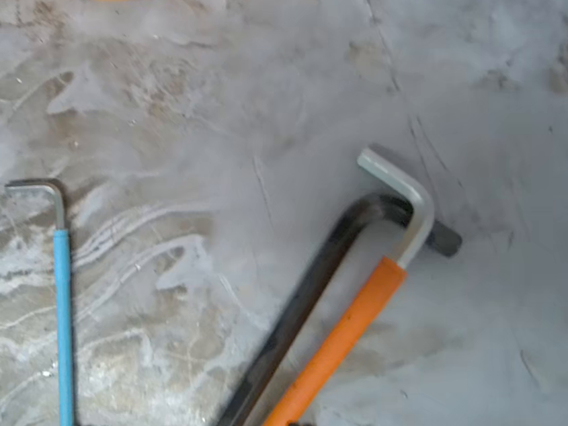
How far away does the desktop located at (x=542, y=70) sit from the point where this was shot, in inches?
Approximately 8.7 in.
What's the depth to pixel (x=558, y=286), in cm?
Pixel (x=558, y=286) sits about 22.4 cm away.
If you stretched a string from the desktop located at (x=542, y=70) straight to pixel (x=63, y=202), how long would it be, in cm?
Estimated: 22.2 cm.
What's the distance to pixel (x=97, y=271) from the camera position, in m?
Somewhere near 0.203 m.
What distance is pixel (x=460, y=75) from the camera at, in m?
0.217 m or so.
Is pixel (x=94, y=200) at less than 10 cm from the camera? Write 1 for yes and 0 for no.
0
